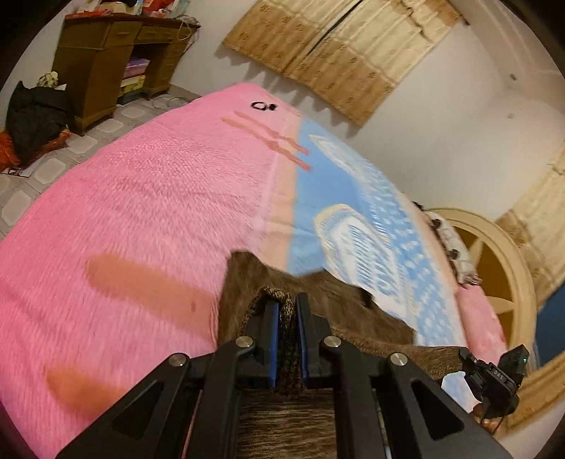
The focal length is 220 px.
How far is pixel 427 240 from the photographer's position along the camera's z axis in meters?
0.93

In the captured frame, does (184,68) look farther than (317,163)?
Yes

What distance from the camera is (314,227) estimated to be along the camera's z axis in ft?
1.26

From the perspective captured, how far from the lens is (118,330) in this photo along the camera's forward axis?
0.13 metres

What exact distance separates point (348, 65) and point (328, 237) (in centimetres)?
167.6

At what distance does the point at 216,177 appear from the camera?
30.8 centimetres

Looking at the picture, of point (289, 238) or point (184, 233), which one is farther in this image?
point (289, 238)

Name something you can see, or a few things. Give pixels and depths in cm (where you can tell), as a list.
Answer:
- round headboard (501, 282)
- small brown knitted garment (318, 300)
- wooden desk (106, 60)
- pink blanket (141, 198): 21.1 cm
- black bag (32, 117)

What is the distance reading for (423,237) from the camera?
92.0 centimetres

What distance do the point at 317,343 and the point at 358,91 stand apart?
1.93 metres

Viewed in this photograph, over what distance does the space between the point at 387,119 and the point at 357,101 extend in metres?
0.33

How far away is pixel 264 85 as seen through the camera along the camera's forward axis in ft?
4.86

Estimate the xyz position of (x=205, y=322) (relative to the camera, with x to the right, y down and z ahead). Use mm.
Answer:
(-72, 74, 181)

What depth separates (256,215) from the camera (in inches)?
12.17

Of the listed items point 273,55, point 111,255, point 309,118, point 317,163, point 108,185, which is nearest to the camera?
point 111,255

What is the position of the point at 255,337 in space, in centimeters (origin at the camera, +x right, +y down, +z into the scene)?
(-1.2, 3.8, 8.1)

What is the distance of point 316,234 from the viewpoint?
37.7 centimetres

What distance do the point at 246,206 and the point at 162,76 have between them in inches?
72.97
